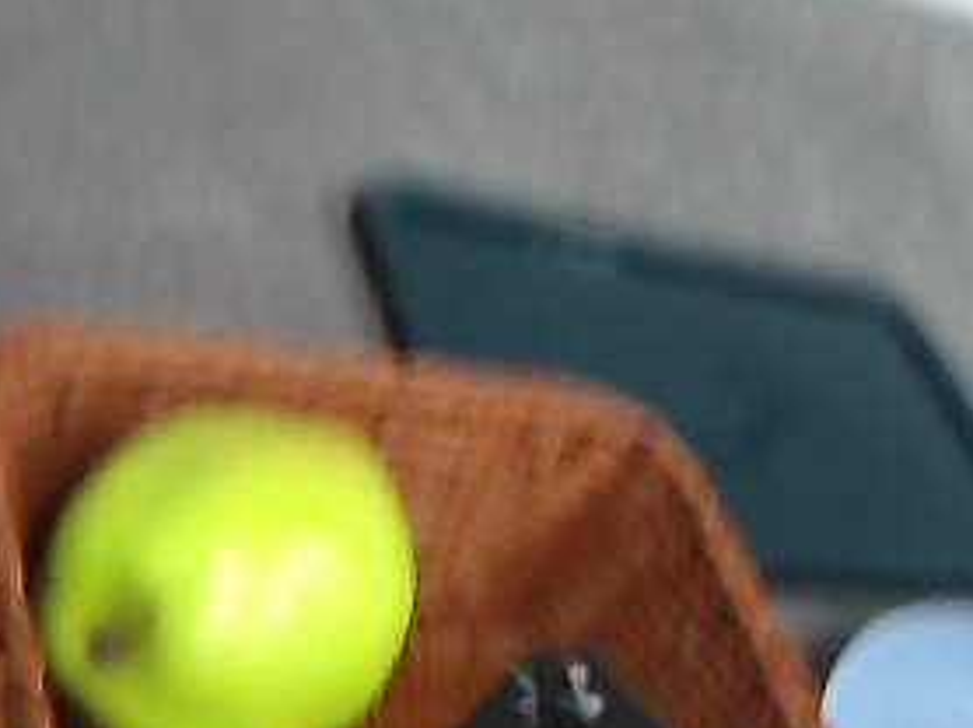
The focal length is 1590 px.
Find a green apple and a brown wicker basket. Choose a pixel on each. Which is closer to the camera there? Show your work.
Green apple: pixel (232, 558), depth ≈ 29.2 cm
Brown wicker basket: pixel (568, 519), depth ≈ 42.0 cm
Compare the depths: 29.2 < 42.0
Closer to the camera: green apple
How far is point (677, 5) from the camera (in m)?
0.806
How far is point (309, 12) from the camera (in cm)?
60.6
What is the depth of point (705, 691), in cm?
38.8
